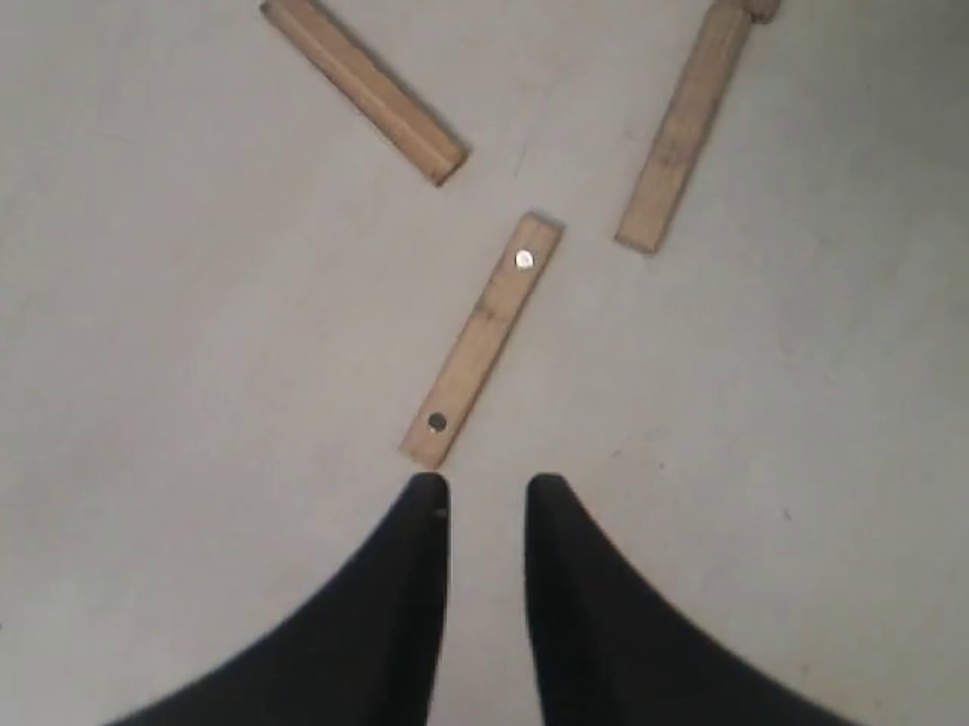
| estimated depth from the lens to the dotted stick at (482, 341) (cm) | 30.8 |
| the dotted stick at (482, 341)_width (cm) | 1.9 |
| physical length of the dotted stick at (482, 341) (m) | 0.115 |
